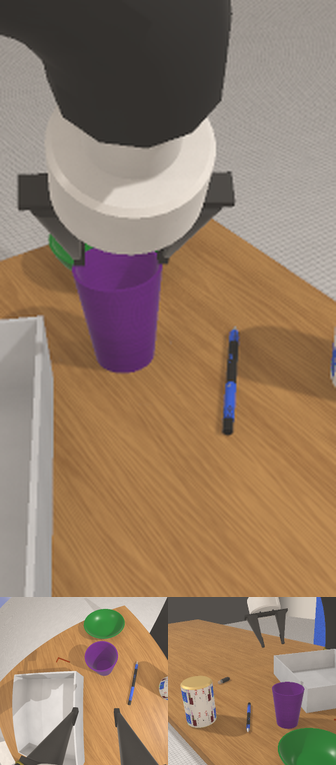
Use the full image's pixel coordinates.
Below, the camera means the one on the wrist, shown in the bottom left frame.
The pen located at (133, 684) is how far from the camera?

about 0.266 meters

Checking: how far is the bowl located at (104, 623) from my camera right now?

about 0.328 meters

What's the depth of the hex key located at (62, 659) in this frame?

about 0.344 meters

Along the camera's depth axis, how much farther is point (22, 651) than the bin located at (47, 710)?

about 1.048 meters

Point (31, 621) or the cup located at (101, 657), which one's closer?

the cup located at (101, 657)

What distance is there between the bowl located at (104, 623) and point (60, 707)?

about 0.322 meters

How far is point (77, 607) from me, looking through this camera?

about 1.250 meters

